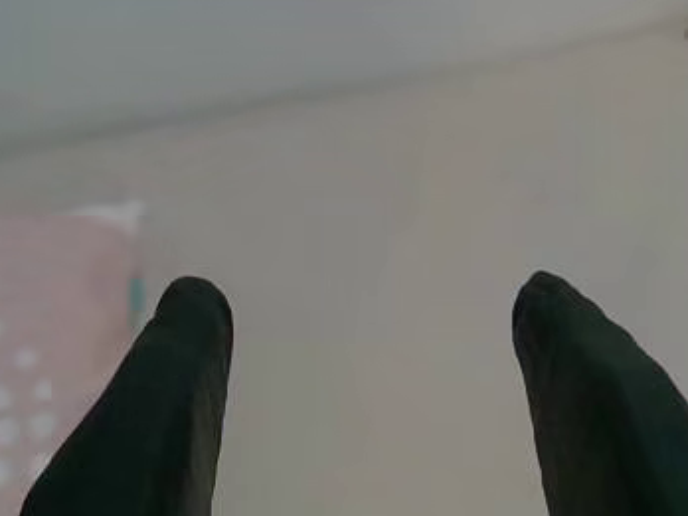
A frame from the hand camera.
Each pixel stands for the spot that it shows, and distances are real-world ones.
[request] Measure how far pixel (x=600, y=113) and pixel (x=82, y=137) are from each other. Use a full sentence.
[reply] Pixel (x=600, y=113) and pixel (x=82, y=137) sit about 55.0 centimetres from each other.
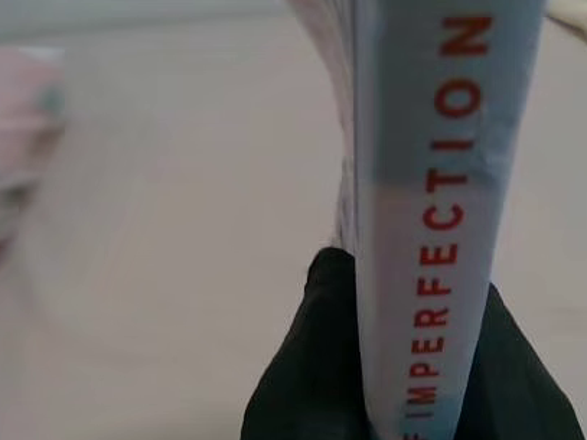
[request] Measure how far pixel (x=6, y=248) and pixel (x=508, y=51) are from each other. Use a full sentence.
[reply] Pixel (x=6, y=248) and pixel (x=508, y=51) sit about 70.1 centimetres from each other.
